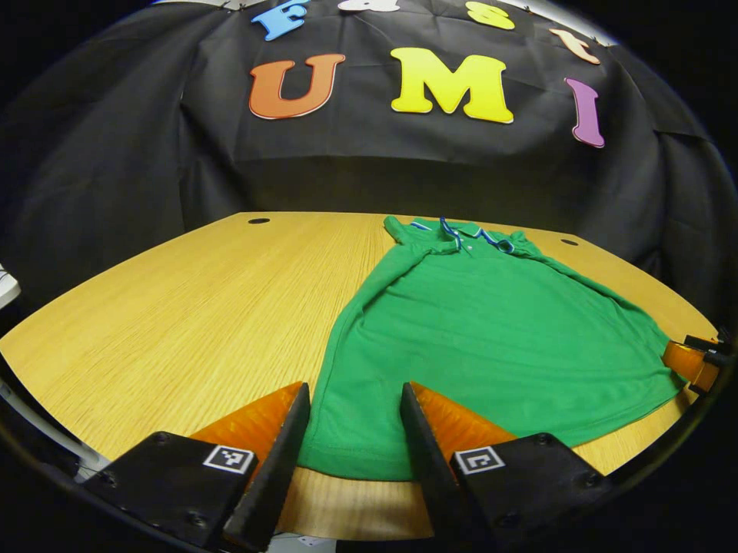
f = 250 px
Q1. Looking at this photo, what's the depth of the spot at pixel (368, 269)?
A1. About 12.0 inches.

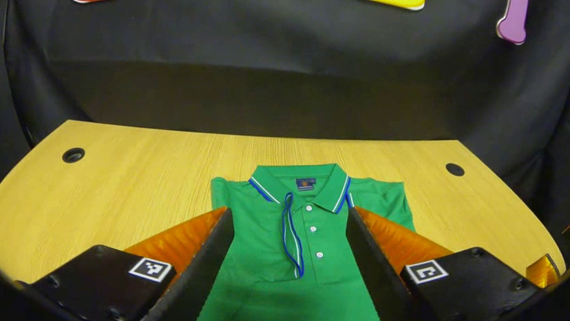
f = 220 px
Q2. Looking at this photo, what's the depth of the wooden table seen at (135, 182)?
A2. About 13.1 inches.

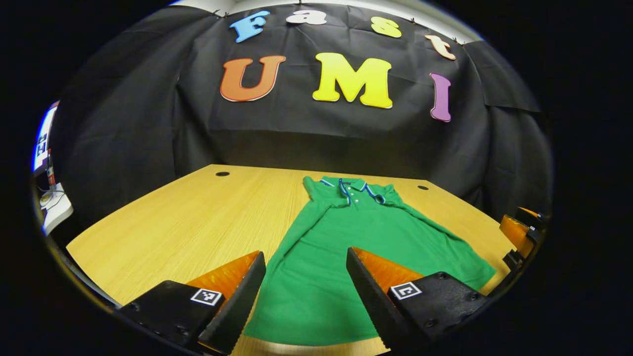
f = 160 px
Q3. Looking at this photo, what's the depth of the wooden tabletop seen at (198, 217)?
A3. About 9.6 inches.

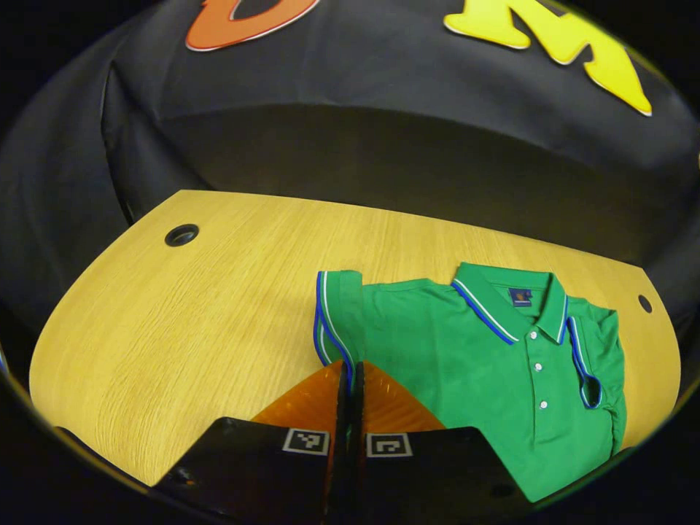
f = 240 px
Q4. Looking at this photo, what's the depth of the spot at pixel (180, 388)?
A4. About 5.7 inches.

